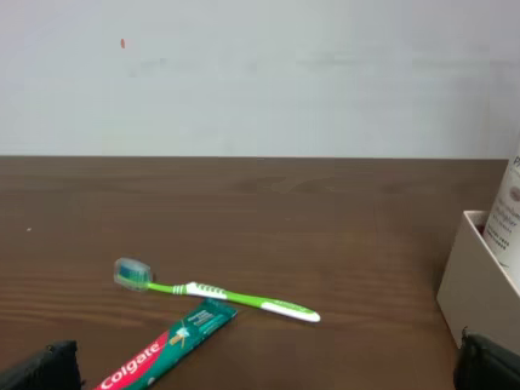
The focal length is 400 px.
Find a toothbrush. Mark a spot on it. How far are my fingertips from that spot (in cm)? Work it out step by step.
Where the fingertips would meet: at (256, 358), depth ≈ 9.5 cm
Toothbrush: at (215, 292), depth ≈ 34.7 cm
Ahead = object depth − fingertip depth = 34.7 − 9.5 = 25.2 cm
Right of the fingertips ≈ -3.9 cm
Down from the fingertips ≈ 3.1 cm
Distance = √(ahead² + right² + down²) = √(25.2² + (-3.9)² + 3.1²) = 25.7 cm
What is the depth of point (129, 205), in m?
0.497
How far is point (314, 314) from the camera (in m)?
0.329
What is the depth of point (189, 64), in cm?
55.0
